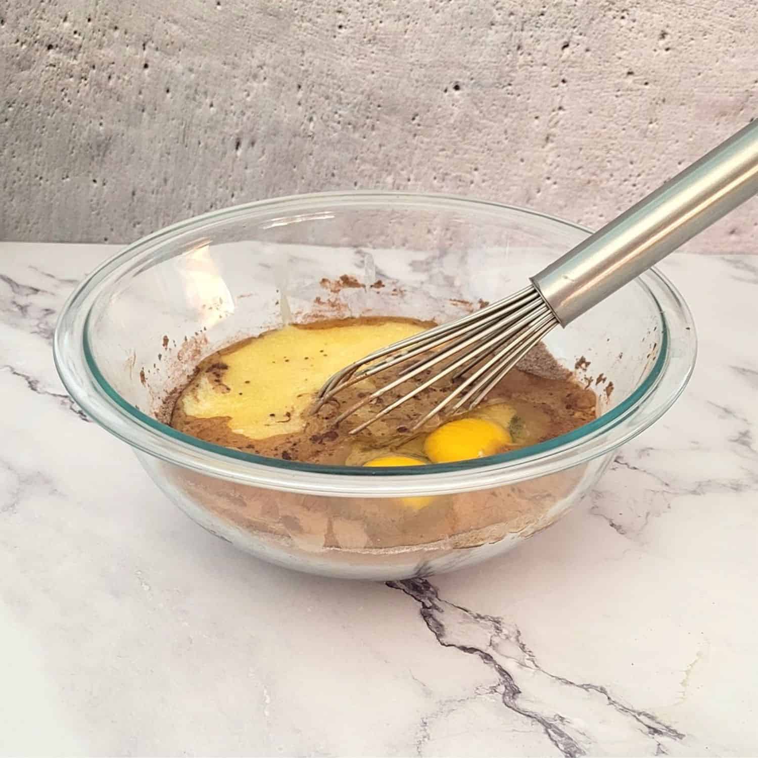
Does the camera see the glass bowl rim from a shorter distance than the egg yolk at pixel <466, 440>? yes
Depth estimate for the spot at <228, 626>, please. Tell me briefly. 22.5 inches or so.
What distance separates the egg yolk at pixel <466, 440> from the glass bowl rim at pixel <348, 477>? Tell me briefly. Roughly 4.0 inches in a straight line.
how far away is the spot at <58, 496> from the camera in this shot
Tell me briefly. Maybe 25.3 inches.
